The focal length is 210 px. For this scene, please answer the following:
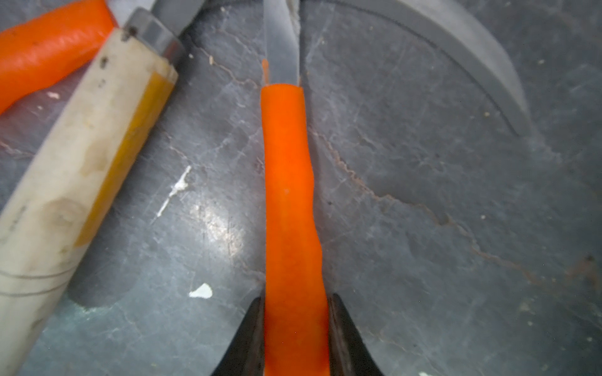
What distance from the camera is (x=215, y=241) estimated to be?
9.3 centimetres

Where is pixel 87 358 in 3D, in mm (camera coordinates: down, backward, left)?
(77, -101, 100)

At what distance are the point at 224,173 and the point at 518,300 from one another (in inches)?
5.63

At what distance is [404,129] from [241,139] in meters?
0.067

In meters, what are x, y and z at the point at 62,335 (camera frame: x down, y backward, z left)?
(0.065, -0.100, 0.111)

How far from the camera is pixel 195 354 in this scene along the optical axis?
0.101 metres

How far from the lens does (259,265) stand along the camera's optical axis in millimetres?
95

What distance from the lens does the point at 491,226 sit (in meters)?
0.092

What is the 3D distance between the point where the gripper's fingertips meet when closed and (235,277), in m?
0.031

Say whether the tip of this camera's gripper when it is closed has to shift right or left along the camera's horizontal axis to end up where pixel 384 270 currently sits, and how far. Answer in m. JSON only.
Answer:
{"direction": "right", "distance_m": 0.039}

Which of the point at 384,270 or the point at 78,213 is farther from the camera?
the point at 384,270

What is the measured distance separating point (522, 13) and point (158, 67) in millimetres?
135

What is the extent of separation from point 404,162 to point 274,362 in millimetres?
90

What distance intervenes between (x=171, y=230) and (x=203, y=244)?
1.5 centimetres

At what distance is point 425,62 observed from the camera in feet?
0.272

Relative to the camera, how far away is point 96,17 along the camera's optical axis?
0.075 m

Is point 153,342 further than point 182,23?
Yes

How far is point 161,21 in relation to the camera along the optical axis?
7.6 centimetres

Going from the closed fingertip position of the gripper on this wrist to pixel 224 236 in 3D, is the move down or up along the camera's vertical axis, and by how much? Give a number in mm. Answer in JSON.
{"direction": "up", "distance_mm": 30}

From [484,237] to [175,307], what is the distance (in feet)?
0.467

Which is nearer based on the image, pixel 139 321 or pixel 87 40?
pixel 87 40

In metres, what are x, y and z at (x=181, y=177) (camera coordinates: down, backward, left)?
(-0.004, -0.089, 0.049)

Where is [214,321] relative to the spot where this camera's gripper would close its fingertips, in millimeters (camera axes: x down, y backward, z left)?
(8, -3, 38)

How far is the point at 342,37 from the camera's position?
82 mm

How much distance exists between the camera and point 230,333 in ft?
0.325
